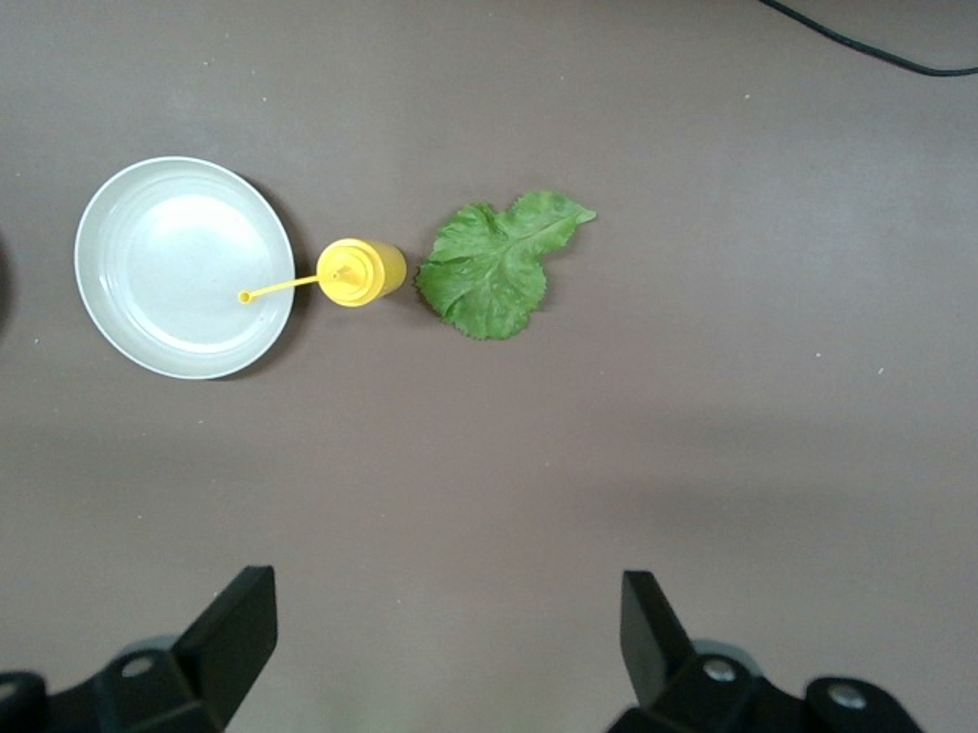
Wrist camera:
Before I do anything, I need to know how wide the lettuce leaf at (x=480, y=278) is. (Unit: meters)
That'd be about 0.105 m.
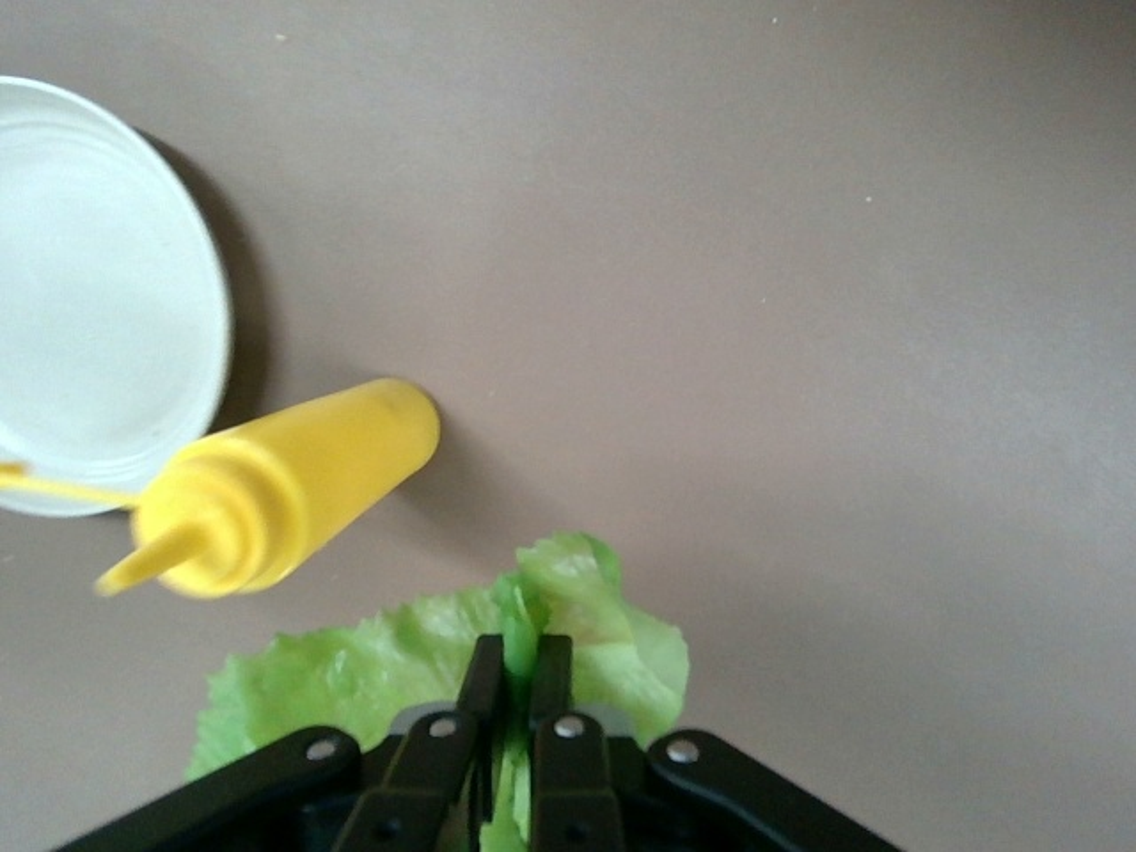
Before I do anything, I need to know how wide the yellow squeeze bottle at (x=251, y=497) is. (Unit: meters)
That'd be about 0.045 m.
